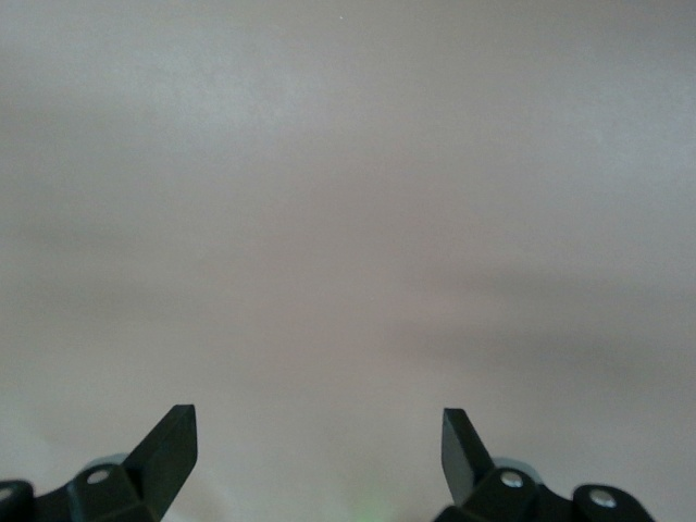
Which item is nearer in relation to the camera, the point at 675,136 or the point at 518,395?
the point at 675,136

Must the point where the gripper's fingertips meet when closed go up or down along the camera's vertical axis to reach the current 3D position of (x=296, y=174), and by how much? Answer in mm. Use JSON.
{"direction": "up", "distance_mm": 172}

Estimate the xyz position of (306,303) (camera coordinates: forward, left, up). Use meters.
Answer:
(0.576, 0.061, -0.056)

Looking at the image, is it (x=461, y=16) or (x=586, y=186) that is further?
(x=586, y=186)

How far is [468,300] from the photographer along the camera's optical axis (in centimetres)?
55.7

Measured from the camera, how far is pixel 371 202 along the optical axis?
53.7 cm

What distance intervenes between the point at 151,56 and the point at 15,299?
1.325ft

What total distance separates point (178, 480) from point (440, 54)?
50.2cm

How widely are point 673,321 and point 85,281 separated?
2.625 ft

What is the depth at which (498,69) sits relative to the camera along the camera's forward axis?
48.9cm

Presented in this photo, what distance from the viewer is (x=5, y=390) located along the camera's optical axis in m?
0.645

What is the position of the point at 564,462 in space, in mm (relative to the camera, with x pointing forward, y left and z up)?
(600, -308, -288)

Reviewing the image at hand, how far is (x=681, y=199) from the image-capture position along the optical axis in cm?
50.7

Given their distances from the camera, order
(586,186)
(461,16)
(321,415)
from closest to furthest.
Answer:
(461,16)
(586,186)
(321,415)

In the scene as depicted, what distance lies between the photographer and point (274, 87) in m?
0.513

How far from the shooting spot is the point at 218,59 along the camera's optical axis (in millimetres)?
511

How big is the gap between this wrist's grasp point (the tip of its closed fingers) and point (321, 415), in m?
0.480

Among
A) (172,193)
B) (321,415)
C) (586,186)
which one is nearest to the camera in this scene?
(586,186)

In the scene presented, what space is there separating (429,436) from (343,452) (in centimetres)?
13.0

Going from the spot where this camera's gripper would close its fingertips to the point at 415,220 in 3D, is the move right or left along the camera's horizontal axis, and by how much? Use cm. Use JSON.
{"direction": "right", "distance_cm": 9.4}

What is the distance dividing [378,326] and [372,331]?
0.011 m

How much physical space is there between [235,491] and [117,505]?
652 millimetres

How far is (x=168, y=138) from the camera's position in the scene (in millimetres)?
538

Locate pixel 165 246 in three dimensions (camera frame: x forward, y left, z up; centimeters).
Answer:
(57.1, 25.2, 2.2)

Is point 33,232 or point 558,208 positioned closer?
point 558,208

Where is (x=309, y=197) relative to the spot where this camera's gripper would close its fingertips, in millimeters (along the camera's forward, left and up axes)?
(378, 42, 144)

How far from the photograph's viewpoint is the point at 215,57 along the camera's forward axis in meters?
0.510
